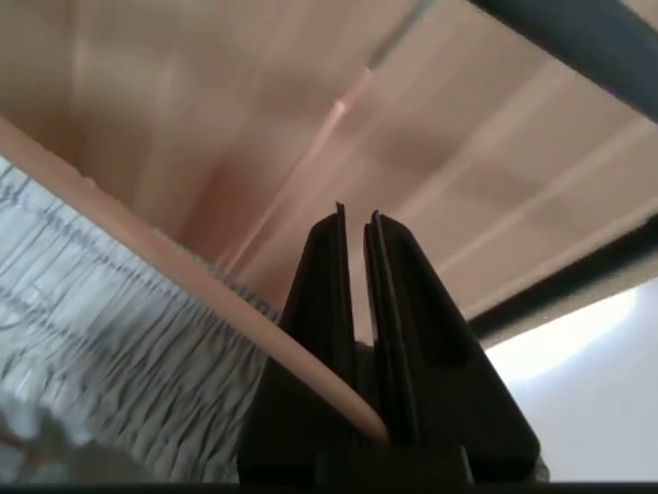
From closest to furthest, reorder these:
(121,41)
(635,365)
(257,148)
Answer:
1. (121,41)
2. (257,148)
3. (635,365)

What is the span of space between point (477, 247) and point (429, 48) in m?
0.522

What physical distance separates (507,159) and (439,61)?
0.850 feet

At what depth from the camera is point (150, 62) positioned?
0.457 m

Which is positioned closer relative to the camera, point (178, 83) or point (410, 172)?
point (178, 83)

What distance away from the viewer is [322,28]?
0.445 metres

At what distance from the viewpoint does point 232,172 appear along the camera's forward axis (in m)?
0.625

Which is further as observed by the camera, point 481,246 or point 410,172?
point 481,246

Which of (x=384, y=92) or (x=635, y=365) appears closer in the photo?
(x=384, y=92)

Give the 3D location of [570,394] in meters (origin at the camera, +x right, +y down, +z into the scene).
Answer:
(0.552, 0.336, 1.009)

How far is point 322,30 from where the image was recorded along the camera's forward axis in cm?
44.8

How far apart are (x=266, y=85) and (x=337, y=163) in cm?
17.1

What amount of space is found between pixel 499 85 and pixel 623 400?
749 mm

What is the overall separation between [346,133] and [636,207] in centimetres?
58.9

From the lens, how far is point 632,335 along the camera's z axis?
3.023 ft

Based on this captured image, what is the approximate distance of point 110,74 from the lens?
468mm

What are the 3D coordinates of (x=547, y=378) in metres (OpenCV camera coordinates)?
(0.525, 0.314, 1.064)

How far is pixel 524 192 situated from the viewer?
766 millimetres

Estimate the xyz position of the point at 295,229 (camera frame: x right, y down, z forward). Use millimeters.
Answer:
(-58, -30, 767)

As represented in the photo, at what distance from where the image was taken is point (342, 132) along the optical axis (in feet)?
1.904

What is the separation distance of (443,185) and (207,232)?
1.306 feet

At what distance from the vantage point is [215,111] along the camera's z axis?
0.524 m

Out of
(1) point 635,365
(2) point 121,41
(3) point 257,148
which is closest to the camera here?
(2) point 121,41
